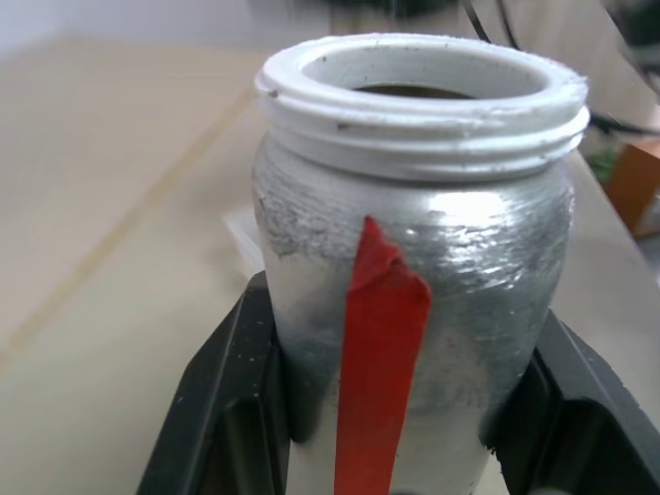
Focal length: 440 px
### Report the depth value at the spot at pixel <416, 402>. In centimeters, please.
6.0 cm.

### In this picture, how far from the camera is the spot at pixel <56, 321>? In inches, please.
9.7 in.

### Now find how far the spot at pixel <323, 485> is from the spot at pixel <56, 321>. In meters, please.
0.231 m.

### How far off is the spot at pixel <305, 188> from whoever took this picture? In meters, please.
0.056 m.

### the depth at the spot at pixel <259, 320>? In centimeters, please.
6.9 cm.

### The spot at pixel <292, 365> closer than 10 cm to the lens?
Yes.

